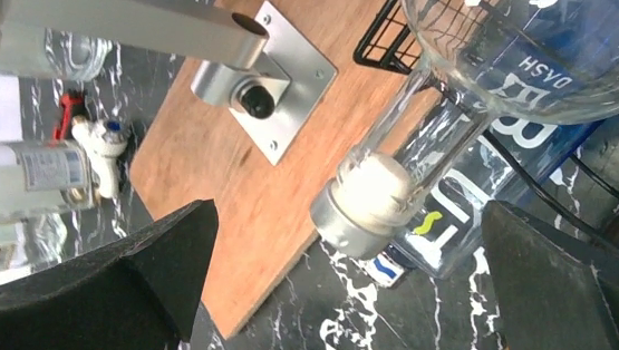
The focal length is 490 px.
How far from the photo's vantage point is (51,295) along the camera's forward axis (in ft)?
0.261

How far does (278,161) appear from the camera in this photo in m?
0.408

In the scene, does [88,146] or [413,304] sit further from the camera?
[88,146]

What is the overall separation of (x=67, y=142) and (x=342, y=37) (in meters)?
0.411

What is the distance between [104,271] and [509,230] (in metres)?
0.093

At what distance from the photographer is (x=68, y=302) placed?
7.9 centimetres

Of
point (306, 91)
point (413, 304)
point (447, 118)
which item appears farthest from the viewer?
point (306, 91)

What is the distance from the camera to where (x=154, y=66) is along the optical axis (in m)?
0.537

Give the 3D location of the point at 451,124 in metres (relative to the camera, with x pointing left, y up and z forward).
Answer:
(-0.049, 0.017, 0.162)

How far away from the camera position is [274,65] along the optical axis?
0.393 metres

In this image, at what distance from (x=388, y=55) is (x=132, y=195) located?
0.447 m

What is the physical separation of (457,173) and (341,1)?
181mm

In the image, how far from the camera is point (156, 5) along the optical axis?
0.282 meters

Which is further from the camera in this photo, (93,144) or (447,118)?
(93,144)

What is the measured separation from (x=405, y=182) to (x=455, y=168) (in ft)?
0.273

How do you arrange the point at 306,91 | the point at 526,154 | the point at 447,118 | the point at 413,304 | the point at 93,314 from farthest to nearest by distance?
the point at 306,91 > the point at 413,304 > the point at 526,154 > the point at 447,118 > the point at 93,314

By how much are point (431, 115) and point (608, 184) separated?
6.67 inches

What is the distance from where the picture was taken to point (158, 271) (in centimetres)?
11.1

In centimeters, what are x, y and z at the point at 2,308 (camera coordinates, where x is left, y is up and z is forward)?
(4.2, -1.8, 7.1)

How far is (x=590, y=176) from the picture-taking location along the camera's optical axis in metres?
0.271

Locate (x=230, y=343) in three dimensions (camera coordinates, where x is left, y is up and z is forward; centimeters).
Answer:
(7.6, -16.4, 49.0)

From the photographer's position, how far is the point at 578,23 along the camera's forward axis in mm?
115

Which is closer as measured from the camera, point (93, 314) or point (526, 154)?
point (93, 314)
